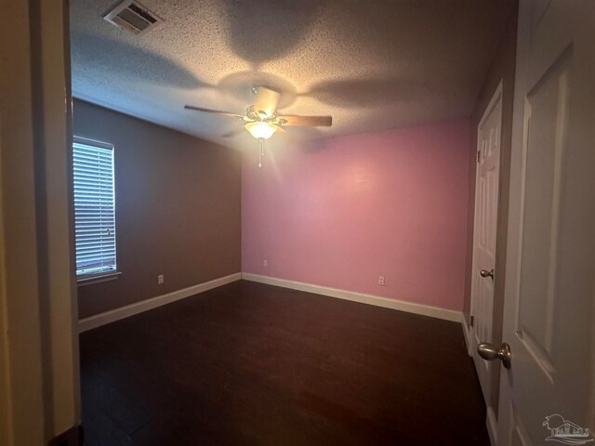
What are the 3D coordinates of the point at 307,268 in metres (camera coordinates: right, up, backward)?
(0.16, -0.72, -3.92)

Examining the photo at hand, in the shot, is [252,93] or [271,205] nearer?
[252,93]

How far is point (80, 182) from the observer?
2.49 meters

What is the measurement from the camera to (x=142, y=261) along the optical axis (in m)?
3.07

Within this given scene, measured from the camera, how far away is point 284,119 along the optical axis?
2.24 meters

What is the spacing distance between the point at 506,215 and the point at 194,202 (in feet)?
11.6

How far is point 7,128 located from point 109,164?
119 inches

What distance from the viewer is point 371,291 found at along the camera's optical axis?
3.43 m

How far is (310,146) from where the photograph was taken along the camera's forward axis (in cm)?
377

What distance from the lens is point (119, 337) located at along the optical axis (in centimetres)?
248

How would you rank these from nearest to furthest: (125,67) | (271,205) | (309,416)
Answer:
1. (309,416)
2. (125,67)
3. (271,205)

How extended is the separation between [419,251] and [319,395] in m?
2.11

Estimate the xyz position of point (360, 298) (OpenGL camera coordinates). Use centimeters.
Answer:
(89, -108, -349)

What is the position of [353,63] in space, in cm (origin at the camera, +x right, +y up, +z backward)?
(41, 117, -180)

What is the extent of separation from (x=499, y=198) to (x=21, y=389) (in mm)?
1985

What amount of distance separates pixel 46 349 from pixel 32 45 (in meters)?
0.41

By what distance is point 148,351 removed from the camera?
88.8 inches

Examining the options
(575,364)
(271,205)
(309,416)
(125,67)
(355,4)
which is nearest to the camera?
(575,364)

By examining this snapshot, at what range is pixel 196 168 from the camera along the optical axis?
3.64m

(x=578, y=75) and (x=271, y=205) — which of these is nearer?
(x=578, y=75)

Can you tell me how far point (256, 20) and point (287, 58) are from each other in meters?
0.35

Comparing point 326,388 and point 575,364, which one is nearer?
point 575,364

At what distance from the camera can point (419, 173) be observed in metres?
3.05
